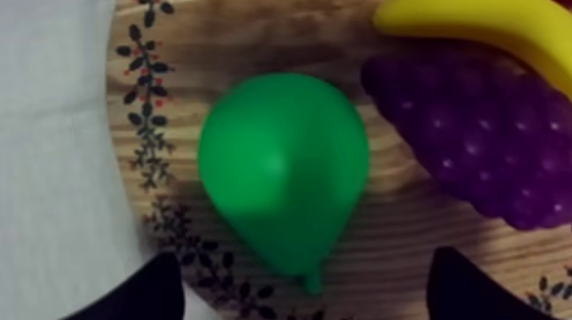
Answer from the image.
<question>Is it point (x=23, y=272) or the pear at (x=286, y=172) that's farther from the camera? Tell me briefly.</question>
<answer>Farther: point (x=23, y=272)</answer>
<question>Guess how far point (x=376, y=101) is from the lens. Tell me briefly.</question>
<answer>Roughly 174 millimeters.</answer>
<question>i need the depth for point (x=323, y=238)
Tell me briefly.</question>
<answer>Around 158 millimeters.</answer>
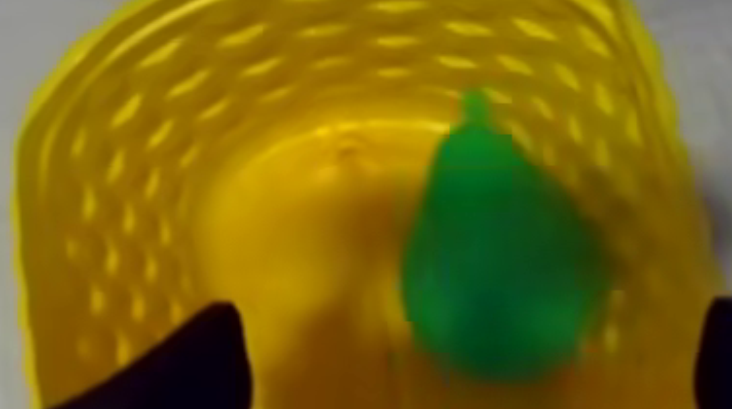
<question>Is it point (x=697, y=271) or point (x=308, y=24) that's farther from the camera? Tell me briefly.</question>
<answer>Farther: point (x=308, y=24)</answer>
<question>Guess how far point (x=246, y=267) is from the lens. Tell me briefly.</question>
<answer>Roughly 286 millimeters.</answer>
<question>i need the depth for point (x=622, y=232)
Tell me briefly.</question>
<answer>Around 223 millimeters.</answer>
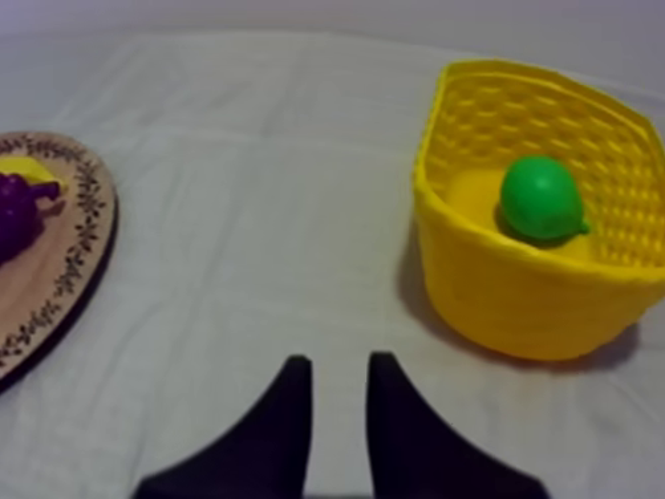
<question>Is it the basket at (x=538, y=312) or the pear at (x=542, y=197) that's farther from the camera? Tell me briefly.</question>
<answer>Farther: the pear</answer>
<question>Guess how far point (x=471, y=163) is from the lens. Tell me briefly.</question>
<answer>Roughly 427 millimeters.</answer>
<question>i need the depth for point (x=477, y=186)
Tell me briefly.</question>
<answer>Around 421 millimeters.</answer>
